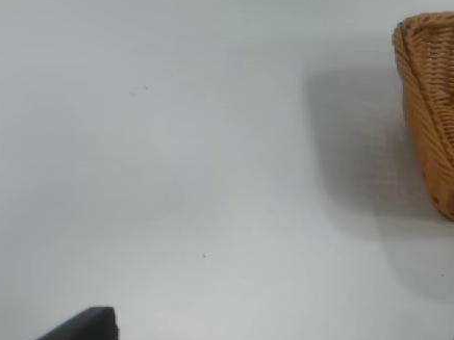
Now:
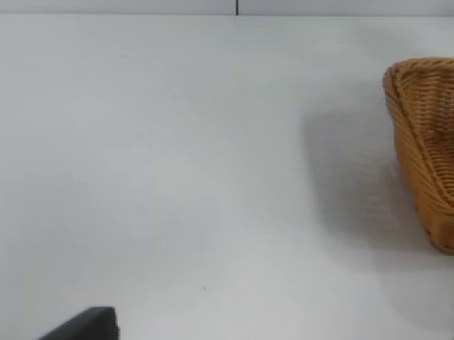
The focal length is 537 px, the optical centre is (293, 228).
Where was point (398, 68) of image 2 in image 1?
[409, 23]
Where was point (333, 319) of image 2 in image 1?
[335, 289]
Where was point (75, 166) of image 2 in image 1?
[68, 126]
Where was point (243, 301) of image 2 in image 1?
[243, 269]
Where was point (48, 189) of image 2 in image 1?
[40, 150]
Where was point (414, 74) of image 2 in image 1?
[426, 30]
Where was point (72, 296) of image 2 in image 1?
[67, 263]
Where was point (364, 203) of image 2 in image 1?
[370, 167]
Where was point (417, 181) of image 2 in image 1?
[425, 146]
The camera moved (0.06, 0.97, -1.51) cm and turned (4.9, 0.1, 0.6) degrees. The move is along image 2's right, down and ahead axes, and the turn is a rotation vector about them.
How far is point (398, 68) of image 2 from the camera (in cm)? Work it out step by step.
In image 1: (409, 23)
Lens distortion: small
Without the rotation = (409, 23) rotated by (-4.9, -0.1, -0.6) degrees = (403, 73)
Shift in x = 403 − 398 = 5 px, too small to triangulate
Estimated depth ≈ 47.1 cm
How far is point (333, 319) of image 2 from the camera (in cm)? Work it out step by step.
In image 1: (335, 289)
Lens distortion: small
Without the rotation = (335, 289) rotated by (-4.9, -0.1, -0.6) degrees = (336, 336)
Shift in y = 336 − 319 = 17 px
Pixels from centre = 336 − 228 = 108 px
Depth = (focal length × move down − pixels from centre × move ahead) ÷ shift = (537 × 0.97 − 108 × (-1.51)) ÷ 17 = (520.89 − (-163.08)) ÷ 17 = 683.97 ÷ 17 = 40.2 cm
